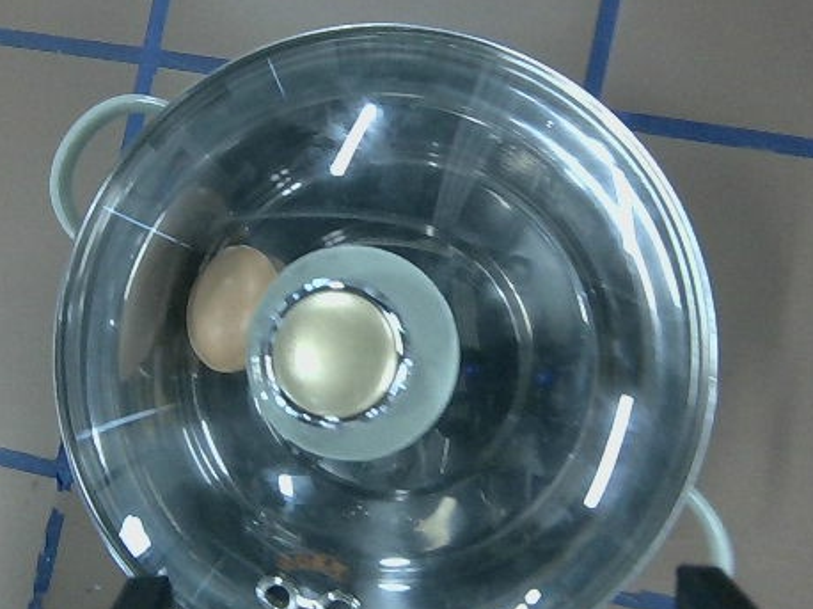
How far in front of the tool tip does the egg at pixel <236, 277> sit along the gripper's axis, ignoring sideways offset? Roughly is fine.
22 centimeters
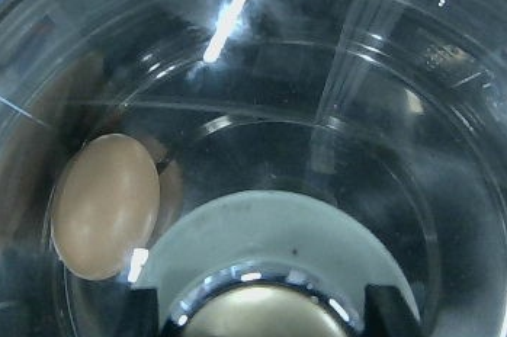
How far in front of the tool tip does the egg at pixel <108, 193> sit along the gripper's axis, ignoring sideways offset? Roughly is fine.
11 centimeters
